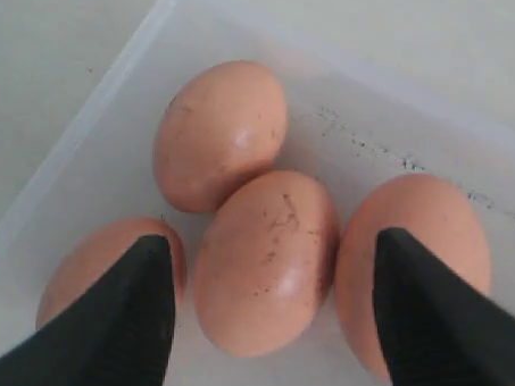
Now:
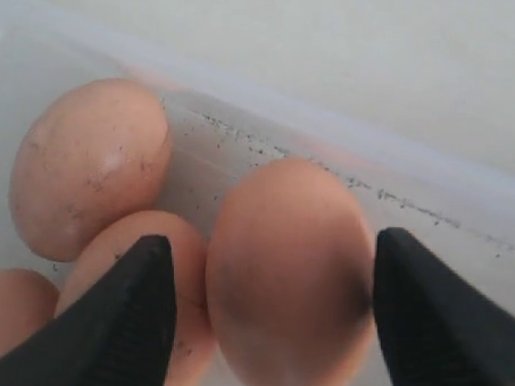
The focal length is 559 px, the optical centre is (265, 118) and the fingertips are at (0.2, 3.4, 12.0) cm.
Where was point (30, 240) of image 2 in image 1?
[169, 191]
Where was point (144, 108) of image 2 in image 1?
[277, 90]
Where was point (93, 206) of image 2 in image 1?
[228, 167]
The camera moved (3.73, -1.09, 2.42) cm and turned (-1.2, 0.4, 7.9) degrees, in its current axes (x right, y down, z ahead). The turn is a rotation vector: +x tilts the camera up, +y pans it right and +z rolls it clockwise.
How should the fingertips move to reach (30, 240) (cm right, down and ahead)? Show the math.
Same point in image 1: (169, 191)
Lens distortion: small
Without the rotation = (169, 191) rotated by (1.2, -0.4, -7.9) degrees = (175, 192)
Shift in x = 175 - 30 = 145 px
Pixels from centre = 175 - 265 = -90 px
Depth = (focal length · move right - pixels from centre · move ahead) / shift = (559 · 3.73 - (-90) · 2.42) / 145 = (2085.07 - (-217.8)) / 145 = 2302.87 / 145 = 15.9 cm
Right of the camera = (x - centre x) · depth / focal length = (30 - 265) · 15.9 / 559 = -6.7 cm
Down from the camera = (y - centre y) · depth / focal length = (240 - 118) · 15.9 / 559 = 3.5 cm
Offset = (right, down, depth) - fingertips = (-6.7, 3.5, 15.9) - (0.2, 3.4, 12.0) = (-6.9, 0.1, 3.9) cm
Would the fingertips close on that exact spot? no
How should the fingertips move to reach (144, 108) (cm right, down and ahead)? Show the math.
Same point in image 1: (277, 90)
Lens distortion: small
Without the rotation = (277, 90) rotated by (1.2, -0.4, -7.9) degrees = (268, 77)
Shift in x = 268 - 144 = 124 px
Pixels from centre = 268 - 265 = 3 px
Depth = (focal length · move right - pixels from centre · move ahead) / shift = (559 · 3.73 - 3 · 2.42) / 124 = (2085.07 - 7.26) / 124 = 2077.81 / 124 = 16.8 cm
Right of the camera = (x - centre x) · depth / focal length = (144 - 265) · 16.8 / 559 = -3.6 cm
Down from the camera = (y - centre y) · depth / focal length = (108 - 118) · 16.8 / 559 = -0.3 cm
Offset = (right, down, depth) - fingertips = (-3.6, -0.3, 16.8) - (0.2, 3.4, 12.0) = (-3.8, -3.7, 4.8) cm
Would the fingertips close on that exact spot? no
